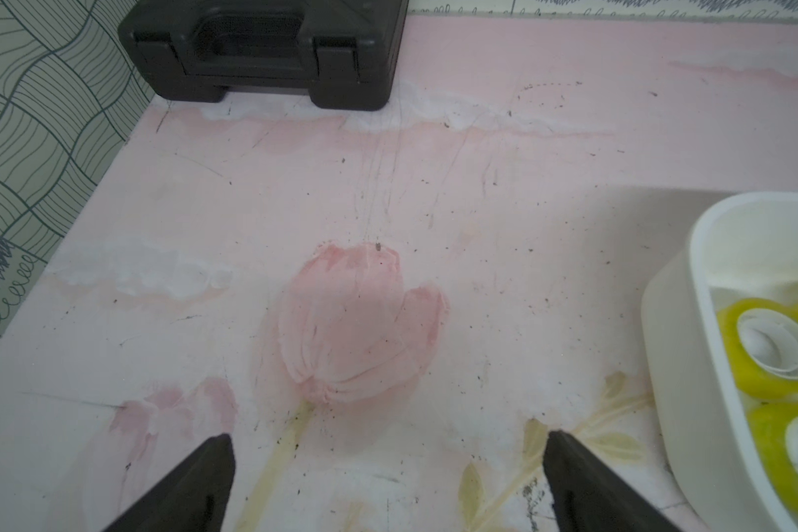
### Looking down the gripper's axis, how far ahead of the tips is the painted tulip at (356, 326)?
11.7 centimeters

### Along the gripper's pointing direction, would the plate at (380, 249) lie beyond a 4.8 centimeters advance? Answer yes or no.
No plate in view, so I can't say.

